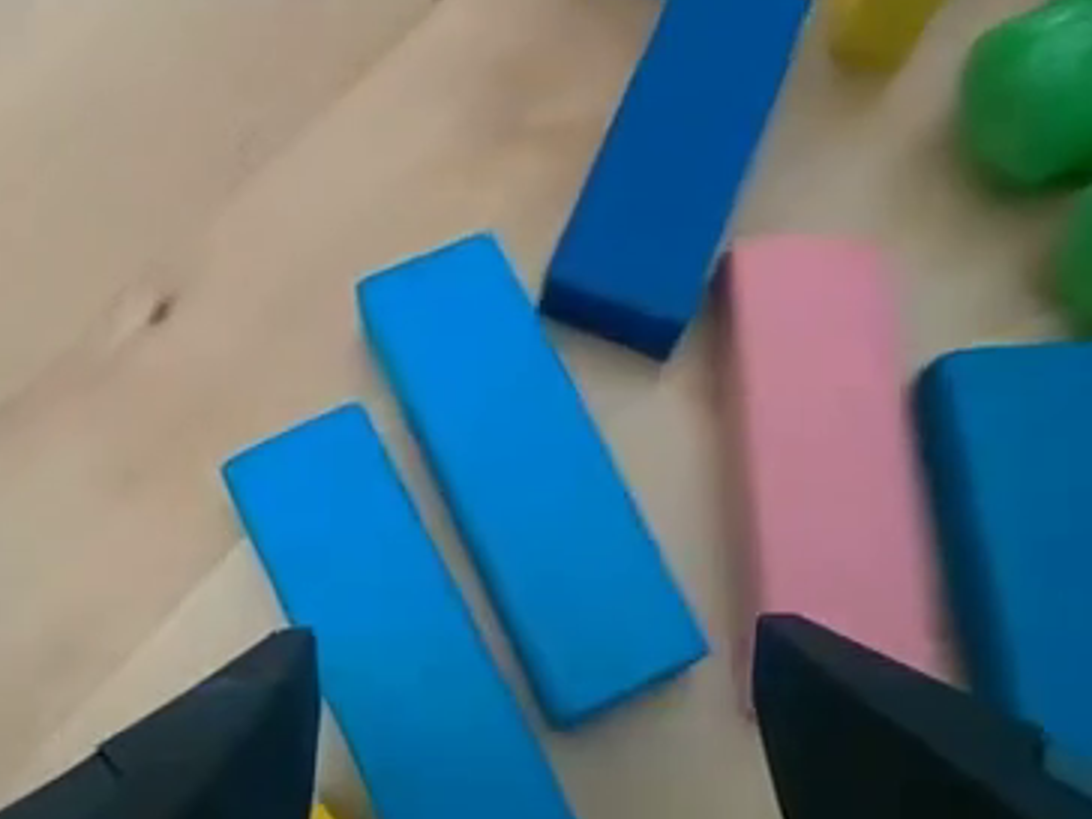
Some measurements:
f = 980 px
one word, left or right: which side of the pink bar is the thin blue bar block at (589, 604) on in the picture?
left
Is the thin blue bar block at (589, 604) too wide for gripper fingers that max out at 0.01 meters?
Yes.
